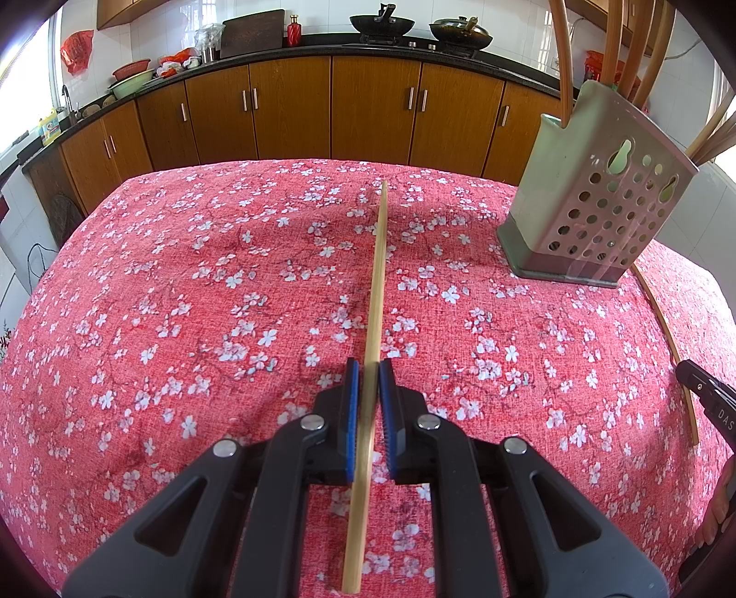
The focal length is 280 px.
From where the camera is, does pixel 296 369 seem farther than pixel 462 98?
No

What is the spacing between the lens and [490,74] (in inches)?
31.47

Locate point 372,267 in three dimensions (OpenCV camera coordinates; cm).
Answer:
(0.3, -2.0, 16.6)

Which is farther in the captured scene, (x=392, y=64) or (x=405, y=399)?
(x=392, y=64)

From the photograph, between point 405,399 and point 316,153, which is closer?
point 405,399

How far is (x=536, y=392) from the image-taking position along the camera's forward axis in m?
0.120

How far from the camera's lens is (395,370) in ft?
0.413

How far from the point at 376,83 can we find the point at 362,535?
128.0cm

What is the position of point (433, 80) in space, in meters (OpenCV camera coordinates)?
(0.273, -0.896, 0.869)

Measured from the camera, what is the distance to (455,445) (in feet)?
0.220

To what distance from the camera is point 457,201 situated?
221mm

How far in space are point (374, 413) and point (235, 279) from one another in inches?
4.24

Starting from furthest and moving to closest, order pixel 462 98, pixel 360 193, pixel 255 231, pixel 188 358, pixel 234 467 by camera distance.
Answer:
1. pixel 462 98
2. pixel 360 193
3. pixel 255 231
4. pixel 188 358
5. pixel 234 467

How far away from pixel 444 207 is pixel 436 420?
176 mm

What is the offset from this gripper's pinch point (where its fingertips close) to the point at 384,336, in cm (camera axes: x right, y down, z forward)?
(0.9, -1.8, 0.7)

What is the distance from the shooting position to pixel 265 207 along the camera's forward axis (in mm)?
200

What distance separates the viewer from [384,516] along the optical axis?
8.6cm

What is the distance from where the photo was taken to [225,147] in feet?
3.750

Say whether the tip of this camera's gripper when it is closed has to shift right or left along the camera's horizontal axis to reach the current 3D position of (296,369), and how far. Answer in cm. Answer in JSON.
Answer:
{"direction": "left", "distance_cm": 3.1}

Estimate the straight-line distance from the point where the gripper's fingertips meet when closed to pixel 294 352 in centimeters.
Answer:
3.5

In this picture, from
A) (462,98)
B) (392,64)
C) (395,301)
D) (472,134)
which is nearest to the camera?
(395,301)

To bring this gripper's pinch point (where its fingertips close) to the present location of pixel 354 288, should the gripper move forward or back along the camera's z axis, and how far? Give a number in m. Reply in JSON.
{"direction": "forward", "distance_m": 0.024}

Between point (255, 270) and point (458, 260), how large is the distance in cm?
12.7

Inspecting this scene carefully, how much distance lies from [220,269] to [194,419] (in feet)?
0.303

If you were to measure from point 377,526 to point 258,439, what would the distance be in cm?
5.9

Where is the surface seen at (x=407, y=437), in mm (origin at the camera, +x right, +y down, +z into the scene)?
(12, 40, 75)

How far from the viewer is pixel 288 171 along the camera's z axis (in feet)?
0.787
